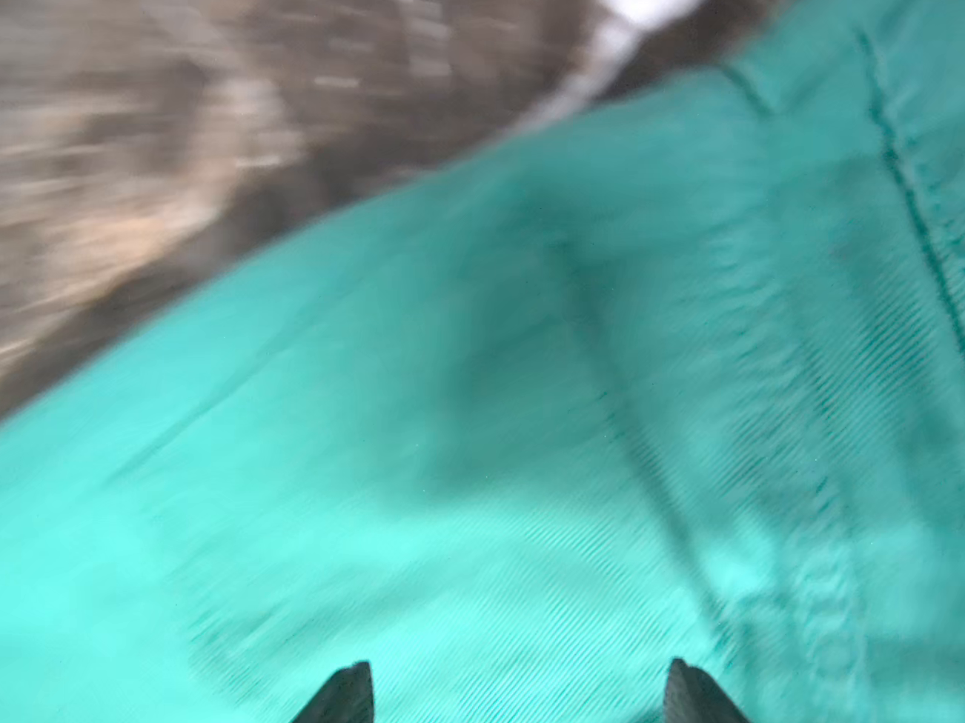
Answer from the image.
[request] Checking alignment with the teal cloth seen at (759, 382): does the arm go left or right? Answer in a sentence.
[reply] For alignment with the teal cloth seen at (759, 382), the direction of travel is right.
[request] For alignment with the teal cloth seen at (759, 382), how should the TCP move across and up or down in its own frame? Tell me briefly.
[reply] Shift 5.7 centimetres right and 3.8 centimetres up.
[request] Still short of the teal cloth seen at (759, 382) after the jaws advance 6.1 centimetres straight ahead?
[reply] no
